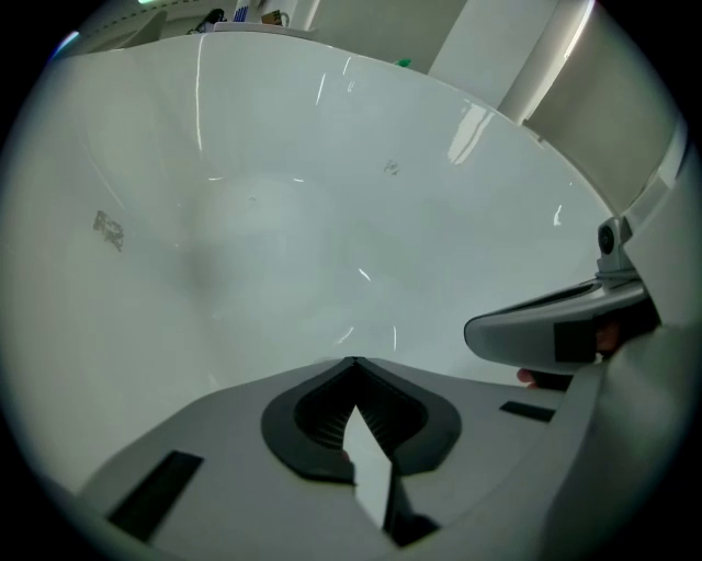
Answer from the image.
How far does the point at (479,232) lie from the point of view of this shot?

It's 8.9 in away.

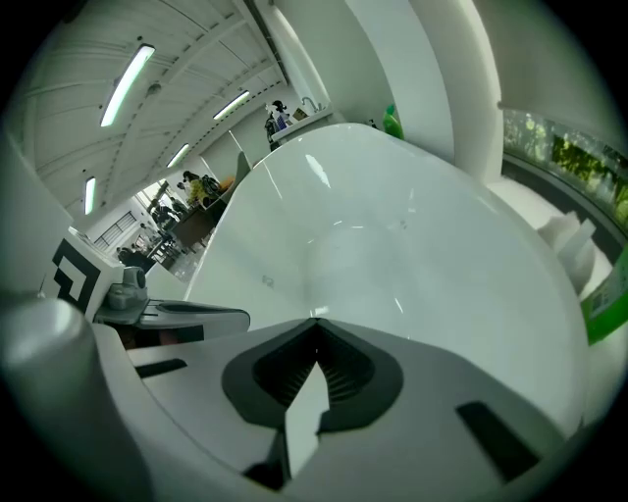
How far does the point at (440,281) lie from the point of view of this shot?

It's 10.7 in away.

